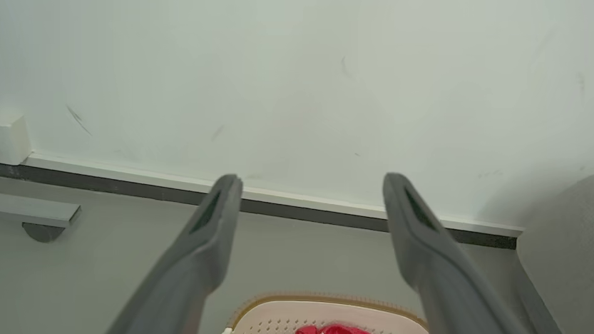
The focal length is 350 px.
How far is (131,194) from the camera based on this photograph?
0.764 m

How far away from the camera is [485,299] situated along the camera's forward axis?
0.214ft

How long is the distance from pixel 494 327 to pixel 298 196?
706 millimetres

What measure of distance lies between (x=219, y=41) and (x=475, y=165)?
0.561 m

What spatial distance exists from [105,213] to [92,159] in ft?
0.374

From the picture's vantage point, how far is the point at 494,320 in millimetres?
61

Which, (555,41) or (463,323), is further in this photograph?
(555,41)

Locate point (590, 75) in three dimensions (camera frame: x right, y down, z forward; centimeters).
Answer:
(52.7, -16.4, 59.2)

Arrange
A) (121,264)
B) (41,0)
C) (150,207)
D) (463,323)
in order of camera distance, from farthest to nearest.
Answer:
(150,207)
(121,264)
(41,0)
(463,323)

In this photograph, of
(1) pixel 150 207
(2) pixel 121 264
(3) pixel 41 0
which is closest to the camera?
(3) pixel 41 0

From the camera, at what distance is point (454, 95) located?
621 mm

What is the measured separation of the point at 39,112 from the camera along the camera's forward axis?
65.8 cm

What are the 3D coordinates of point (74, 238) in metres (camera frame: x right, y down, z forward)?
(-0.418, 0.135, 0.656)

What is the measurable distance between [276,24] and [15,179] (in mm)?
639

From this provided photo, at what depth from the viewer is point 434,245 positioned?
0.256ft

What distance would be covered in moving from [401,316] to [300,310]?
0.141m

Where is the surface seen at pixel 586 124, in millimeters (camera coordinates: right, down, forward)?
(566, -83, 650)

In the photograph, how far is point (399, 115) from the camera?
2.125ft

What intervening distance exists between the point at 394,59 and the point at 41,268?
706mm

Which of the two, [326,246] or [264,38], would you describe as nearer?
[264,38]

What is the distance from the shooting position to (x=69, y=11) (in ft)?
1.799

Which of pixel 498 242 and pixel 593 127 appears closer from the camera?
pixel 593 127

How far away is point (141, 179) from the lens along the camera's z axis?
73.5cm
